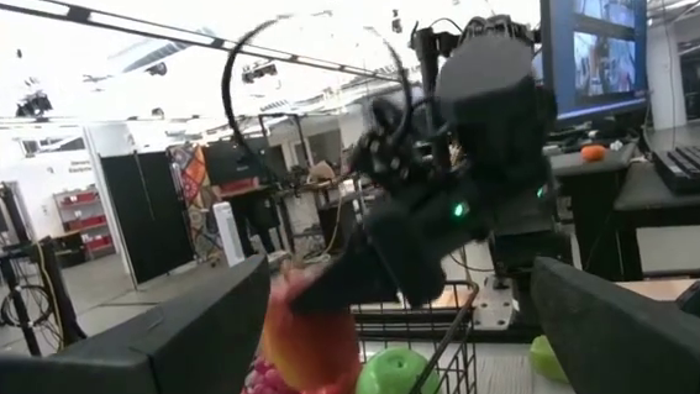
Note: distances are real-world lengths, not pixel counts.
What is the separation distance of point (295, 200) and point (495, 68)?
168.41 inches

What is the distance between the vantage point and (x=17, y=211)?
2649 mm

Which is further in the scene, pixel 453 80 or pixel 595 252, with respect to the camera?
pixel 595 252

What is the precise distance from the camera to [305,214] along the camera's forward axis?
14.765ft

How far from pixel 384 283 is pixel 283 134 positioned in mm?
4983

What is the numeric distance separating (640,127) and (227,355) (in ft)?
4.310

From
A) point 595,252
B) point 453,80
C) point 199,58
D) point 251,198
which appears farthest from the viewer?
point 199,58

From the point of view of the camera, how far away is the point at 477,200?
27.7 centimetres

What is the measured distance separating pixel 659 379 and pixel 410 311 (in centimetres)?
55.9

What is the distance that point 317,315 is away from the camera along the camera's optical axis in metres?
0.286

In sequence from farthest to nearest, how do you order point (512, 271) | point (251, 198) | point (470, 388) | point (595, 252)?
point (251, 198) → point (595, 252) → point (512, 271) → point (470, 388)

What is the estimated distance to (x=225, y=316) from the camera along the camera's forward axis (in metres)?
0.080

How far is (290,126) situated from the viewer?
511.9cm

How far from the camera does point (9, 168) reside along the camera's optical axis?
14.563 ft

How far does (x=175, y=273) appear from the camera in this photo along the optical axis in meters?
4.880

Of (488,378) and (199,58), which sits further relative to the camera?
(199,58)

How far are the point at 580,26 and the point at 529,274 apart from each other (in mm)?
600

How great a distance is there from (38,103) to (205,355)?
222.08 inches

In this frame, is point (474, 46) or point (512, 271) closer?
point (474, 46)

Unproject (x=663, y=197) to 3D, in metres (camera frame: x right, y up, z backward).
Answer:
(0.590, 0.000, -0.721)

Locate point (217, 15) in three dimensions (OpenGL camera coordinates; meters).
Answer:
(-1.200, 1.654, -3.706)

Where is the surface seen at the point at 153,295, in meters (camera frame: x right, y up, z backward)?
(-2.032, -1.027, -4.197)

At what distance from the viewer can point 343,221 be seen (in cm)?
421.8
